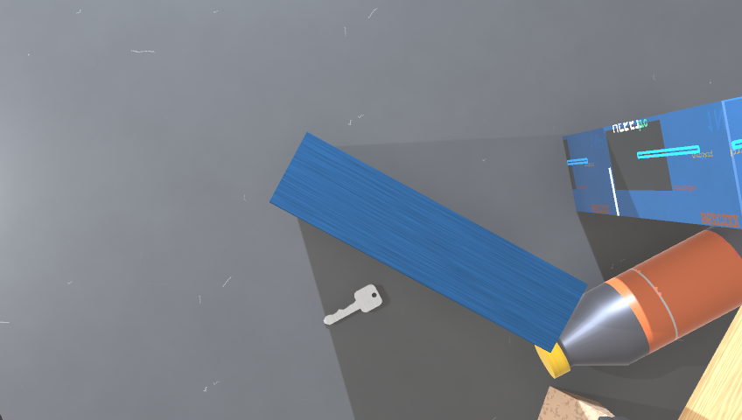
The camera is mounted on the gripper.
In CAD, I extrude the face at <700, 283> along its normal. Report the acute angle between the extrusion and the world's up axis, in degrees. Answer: about 15°
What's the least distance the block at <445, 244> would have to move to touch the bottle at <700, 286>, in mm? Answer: about 36 mm
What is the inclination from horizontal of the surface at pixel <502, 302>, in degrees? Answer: about 0°
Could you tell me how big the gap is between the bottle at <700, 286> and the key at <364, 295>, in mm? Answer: about 122 mm
